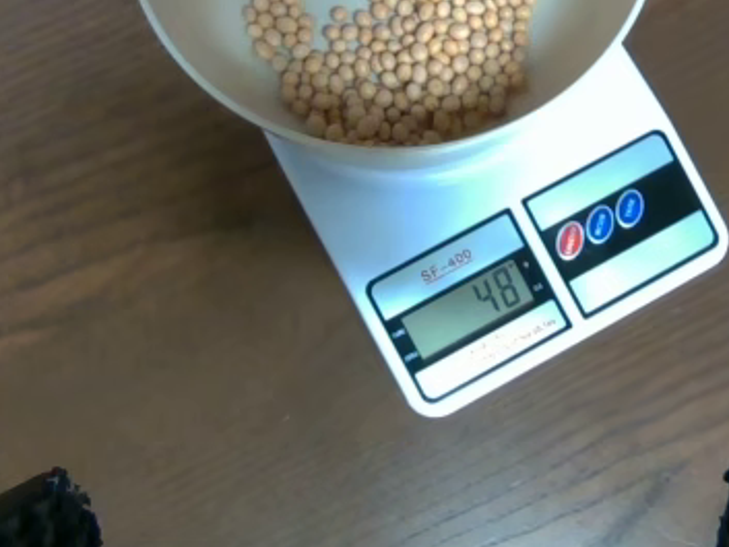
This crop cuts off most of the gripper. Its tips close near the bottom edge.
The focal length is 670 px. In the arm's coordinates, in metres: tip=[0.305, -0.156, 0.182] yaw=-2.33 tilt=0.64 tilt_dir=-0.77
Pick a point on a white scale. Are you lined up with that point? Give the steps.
White scale: pixel (498, 256)
Going straight down, the gripper lands at: (404, 450)
Error right in the picture: about 0.038 m
Error up in the picture: about 0.078 m
Picture right, in the arm's axes = (cos(yaw), sin(yaw)) = (cos(-2.33), sin(-2.33)) = (-0.688, -0.725)
Picture up, in the arm's axes = (-sin(yaw), cos(yaw)) = (0.725, -0.688)
Move = error right * picture right + error up * picture up = 0.038 * (-0.688, -0.725) + 0.078 * (0.725, -0.688) = (0.030, -0.081) m
Goal = tip + move = (0.305, -0.156) + (0.030, -0.081) = (0.335, -0.237) m
Distance to move = sqrt(0.030^2 + (-0.081)^2) = 0.086 m
Lined up (within 0.02 m)? 0.086 >= 0.02, so no
